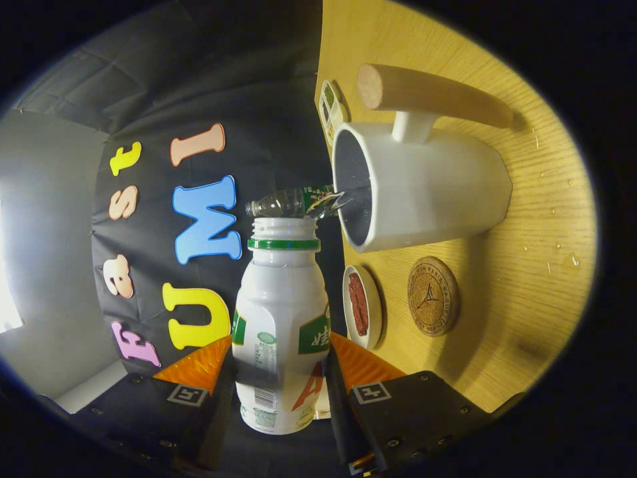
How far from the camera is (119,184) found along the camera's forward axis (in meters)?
0.767

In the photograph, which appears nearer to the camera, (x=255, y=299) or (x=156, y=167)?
(x=255, y=299)

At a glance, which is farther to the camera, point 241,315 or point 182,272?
point 182,272

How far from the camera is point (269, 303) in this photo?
0.093 meters

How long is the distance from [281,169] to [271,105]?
39.0 centimetres

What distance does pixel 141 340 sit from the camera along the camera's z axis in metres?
0.716

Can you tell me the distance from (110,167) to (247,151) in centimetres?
90.1

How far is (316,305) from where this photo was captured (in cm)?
10.1

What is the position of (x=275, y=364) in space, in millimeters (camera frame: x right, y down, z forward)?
(-19, 70, 88)

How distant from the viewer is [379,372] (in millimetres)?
83

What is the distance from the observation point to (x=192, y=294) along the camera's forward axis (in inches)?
29.38

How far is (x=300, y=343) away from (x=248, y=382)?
0.045 m

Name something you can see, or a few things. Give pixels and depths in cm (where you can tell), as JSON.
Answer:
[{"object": "white juice bottle", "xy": [281, 318], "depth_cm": 9.1}, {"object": "white cup", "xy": [423, 189]}, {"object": "cork coaster", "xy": [432, 296], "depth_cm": 16.7}]

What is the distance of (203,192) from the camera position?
78.8 cm

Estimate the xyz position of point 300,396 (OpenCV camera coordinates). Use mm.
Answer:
(-6, 102, 93)

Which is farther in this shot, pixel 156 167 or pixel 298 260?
pixel 156 167

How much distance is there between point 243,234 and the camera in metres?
0.780
